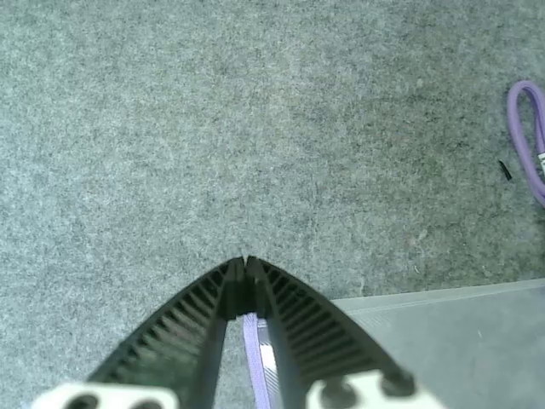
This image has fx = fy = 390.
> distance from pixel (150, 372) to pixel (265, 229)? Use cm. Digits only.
18.3
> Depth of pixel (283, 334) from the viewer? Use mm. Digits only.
92
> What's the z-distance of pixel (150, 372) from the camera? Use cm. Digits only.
7.8
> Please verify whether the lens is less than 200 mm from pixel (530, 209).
no
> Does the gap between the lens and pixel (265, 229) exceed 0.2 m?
yes
